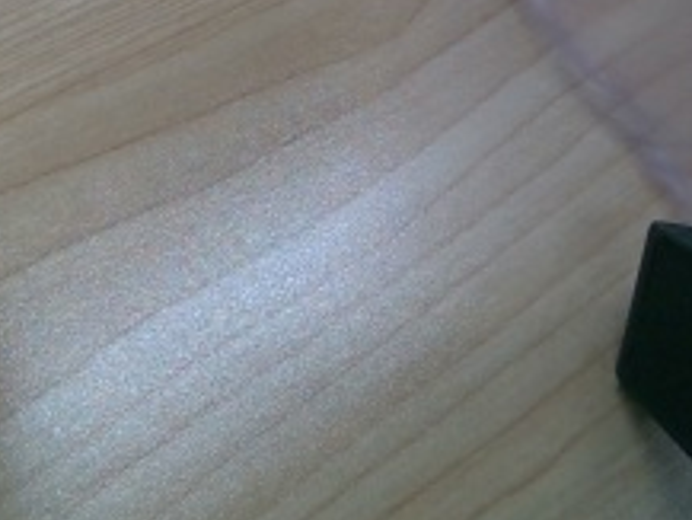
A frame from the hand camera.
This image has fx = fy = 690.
Guess how far point x=202, y=173 is from the lens. Roughly is fine. Reply in plain English. -> 109 millimeters or so.
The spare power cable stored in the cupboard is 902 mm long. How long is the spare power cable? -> The spare power cable is 902 mm long.
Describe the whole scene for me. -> A light wood-grain surface fills most of the view, with a pale, bright patch of reflected light across it. A black, straight-edged object pokes in from the right, and a blurry purplish strip crosses the top right corner. The picture is soft and grainy.
what is distance of the table seen at x=183, y=157 to the camera
Roughly is fine. Reply in plain English. -> 109 millimeters from the camera.
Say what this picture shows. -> It shows a close, blurry view of a light wood-grain surface with a black object at the right edge and a purplish band in the top right corner.
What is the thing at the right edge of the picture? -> It is a plain black object with straight edges, only partly in view, and it may be part of the gripper.
